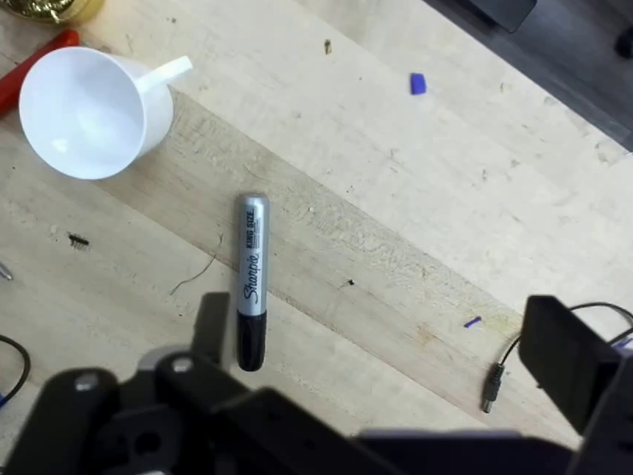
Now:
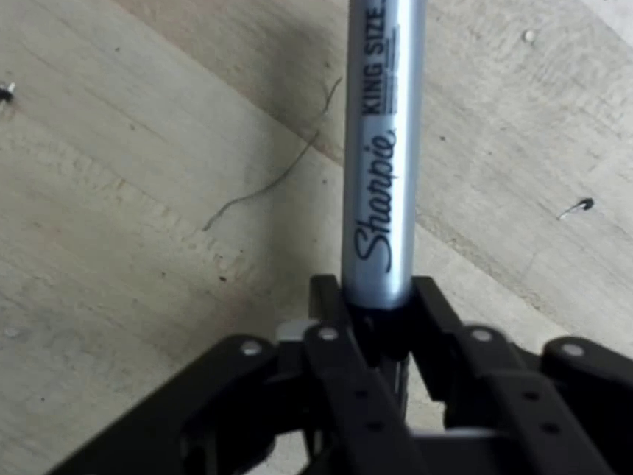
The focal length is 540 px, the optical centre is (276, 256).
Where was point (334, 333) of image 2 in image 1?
on the gripper
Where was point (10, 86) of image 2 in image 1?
[88, 239]
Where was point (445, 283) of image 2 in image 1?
[285, 318]
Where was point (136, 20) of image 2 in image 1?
[136, 211]
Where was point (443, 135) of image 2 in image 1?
[276, 253]
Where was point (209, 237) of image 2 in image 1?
[173, 297]
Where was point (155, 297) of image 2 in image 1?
[152, 322]
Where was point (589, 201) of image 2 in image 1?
[352, 281]
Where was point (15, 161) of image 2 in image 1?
[90, 267]
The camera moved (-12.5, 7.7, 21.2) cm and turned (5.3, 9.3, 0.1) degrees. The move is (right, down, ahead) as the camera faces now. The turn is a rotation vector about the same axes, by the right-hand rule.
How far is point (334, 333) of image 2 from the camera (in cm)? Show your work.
Match in image 1: it moves with the camera, so can't triangulate
Estimated depth ≈ 12.7 cm
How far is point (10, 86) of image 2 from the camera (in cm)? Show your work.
Match in image 1: (88, 239)
Lens distortion: small
Without the rotation = (88, 239) rotated by (-5.3, -9.3, -0.1) degrees = (-18, 290)
Parallax in y = 290 − 86 = 204 px
Pixels from centre = 290 − 256 = 34 px
Depth = (focal length × move down − pixels from centre × move ahead) / parallax = (540 × 7.7 − 34 × 21.2) / 204 = (4158 − 720.8) / 204 = 3437.2 / 204 = 16.8 cm
